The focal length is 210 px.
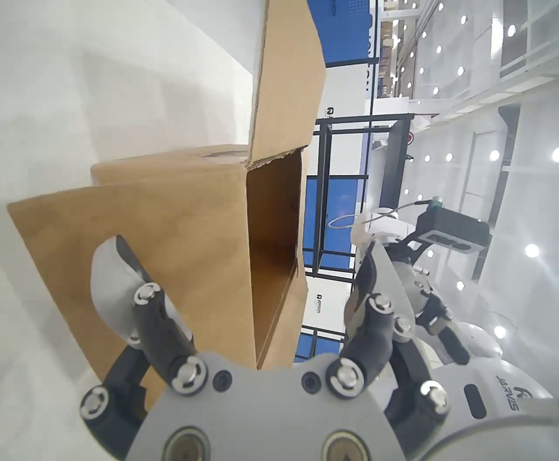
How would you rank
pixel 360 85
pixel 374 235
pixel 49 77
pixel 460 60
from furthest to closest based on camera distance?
1. pixel 460 60
2. pixel 360 85
3. pixel 374 235
4. pixel 49 77

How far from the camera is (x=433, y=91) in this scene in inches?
161.16

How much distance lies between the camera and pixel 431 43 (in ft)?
12.63

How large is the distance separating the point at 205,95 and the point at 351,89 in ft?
9.77

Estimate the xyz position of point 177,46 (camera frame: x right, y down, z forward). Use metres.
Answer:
(-0.123, -0.256, 0.269)

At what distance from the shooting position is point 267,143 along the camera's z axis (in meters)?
0.16

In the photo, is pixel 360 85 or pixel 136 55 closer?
pixel 136 55

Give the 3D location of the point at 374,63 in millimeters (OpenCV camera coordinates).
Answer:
(1293, -2069, 2404)

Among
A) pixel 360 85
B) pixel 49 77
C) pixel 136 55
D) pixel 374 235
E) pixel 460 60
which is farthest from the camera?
pixel 460 60

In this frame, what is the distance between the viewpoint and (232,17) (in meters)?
1.50

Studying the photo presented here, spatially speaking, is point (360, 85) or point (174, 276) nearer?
point (174, 276)

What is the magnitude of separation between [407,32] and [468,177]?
10.050 feet

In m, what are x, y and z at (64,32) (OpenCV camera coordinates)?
(-0.171, -0.170, 0.150)

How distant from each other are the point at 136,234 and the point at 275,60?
6.13 inches

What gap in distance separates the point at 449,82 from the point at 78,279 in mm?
6008

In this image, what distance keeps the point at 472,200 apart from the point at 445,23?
3.54 meters

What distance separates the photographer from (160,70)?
251 millimetres

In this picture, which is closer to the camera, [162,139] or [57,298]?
[57,298]

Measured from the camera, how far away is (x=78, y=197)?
143mm

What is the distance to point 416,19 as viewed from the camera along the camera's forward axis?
3.58 m

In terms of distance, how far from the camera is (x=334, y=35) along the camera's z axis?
2.48 m

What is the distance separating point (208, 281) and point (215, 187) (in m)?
0.07

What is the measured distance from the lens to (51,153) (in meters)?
0.16
